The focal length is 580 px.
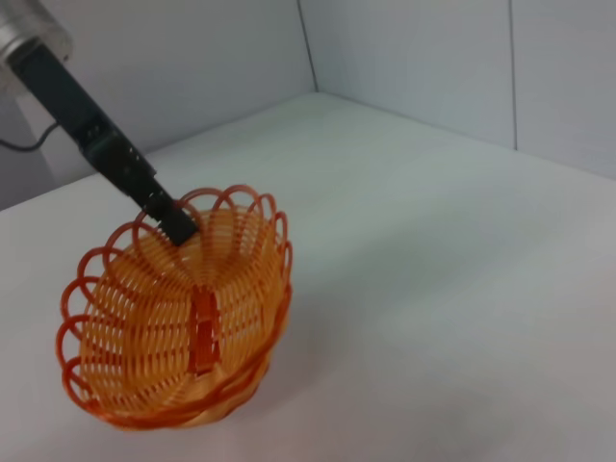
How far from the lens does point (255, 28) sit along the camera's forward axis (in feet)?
2.602

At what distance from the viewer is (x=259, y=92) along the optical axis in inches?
32.84

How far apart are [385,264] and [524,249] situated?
0.333ft

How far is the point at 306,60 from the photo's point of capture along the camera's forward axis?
844 mm

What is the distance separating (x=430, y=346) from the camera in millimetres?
366

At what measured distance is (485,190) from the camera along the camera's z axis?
51.6cm

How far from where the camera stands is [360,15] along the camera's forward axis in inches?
27.16

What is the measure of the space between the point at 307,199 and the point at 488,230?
189 mm

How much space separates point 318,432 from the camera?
32.7cm

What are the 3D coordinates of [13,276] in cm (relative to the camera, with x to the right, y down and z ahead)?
(-29.4, 4.3, 57.6)

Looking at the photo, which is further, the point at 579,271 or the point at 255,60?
the point at 255,60

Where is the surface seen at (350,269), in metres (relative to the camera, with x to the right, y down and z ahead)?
(0.029, 0.029, 0.456)

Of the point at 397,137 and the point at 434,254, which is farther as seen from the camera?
the point at 397,137

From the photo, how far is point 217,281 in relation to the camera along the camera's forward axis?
1.294 feet

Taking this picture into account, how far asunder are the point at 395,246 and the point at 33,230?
428 millimetres

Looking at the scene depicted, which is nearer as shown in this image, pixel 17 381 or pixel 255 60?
pixel 17 381

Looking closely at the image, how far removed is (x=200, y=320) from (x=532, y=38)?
1.163 ft

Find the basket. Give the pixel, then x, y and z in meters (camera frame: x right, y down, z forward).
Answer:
[125,338], at (-0.116, 0.065, 0.360)
